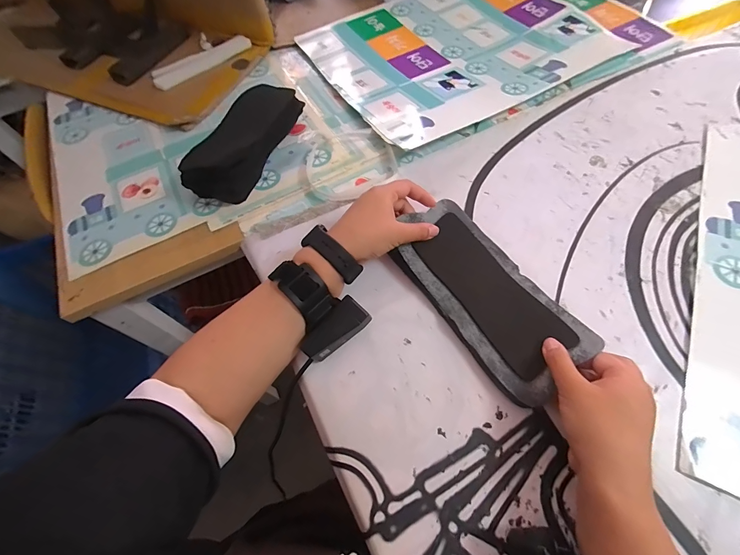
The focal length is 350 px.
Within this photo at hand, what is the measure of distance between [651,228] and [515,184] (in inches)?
6.39

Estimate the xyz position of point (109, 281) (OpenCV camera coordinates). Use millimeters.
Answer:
(-321, 5, 427)

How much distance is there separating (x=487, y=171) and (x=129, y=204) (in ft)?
1.63

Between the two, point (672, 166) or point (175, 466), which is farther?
point (672, 166)

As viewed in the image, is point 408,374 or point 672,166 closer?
point 408,374

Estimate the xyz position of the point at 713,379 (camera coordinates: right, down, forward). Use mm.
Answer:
(322, 96, 325)

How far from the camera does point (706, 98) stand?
51.7 cm

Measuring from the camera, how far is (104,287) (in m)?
0.42

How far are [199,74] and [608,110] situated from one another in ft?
2.20

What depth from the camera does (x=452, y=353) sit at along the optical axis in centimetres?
35.2

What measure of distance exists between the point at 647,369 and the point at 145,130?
29.29 inches

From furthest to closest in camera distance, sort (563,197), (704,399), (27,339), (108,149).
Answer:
(27,339), (108,149), (563,197), (704,399)

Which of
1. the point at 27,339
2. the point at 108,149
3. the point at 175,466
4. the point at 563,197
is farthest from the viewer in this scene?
the point at 27,339

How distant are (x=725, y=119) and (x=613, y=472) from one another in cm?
54.8

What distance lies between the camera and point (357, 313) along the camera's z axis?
0.34m

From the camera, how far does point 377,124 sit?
49.4 cm

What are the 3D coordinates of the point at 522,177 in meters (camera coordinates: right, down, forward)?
(0.200, -0.132, 0.456)

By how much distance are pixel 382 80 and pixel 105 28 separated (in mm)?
568

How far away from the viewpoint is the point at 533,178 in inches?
17.88

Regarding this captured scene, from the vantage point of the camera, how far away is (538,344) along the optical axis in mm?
333

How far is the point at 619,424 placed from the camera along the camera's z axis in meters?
0.26

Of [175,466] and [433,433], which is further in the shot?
[433,433]

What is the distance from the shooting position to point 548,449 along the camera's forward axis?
0.31 meters
